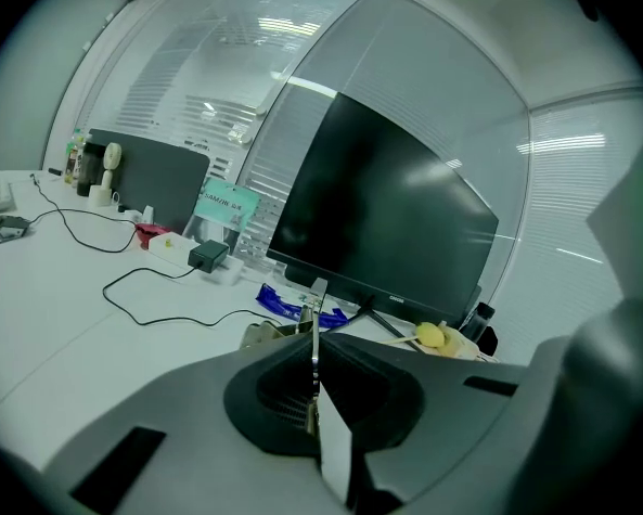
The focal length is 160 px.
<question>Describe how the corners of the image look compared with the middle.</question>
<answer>The corners are dark, while the middle is brighter.</answer>
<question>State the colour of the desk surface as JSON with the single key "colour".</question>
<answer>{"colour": "white"}</answer>
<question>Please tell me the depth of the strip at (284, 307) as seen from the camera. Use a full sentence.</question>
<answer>Along the camera's viewing axis, the strip at (284, 307) is 29.7 centimetres out.</answer>
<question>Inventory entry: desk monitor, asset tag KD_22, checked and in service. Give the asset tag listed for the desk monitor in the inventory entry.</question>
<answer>The asset tag listed for the desk monitor is KD_22.</answer>
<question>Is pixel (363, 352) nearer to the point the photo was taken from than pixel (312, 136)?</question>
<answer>yes</answer>
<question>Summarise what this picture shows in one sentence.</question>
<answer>A wide-angle view from a gripper shows a white desk with a monitor, cables and small items in front of glass panels with blinds.</answer>
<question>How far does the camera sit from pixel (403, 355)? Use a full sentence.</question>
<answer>The estimated depth of pixel (403, 355) from the camera is 6.3 centimetres.</answer>
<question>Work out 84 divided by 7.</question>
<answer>It's 12.</answer>
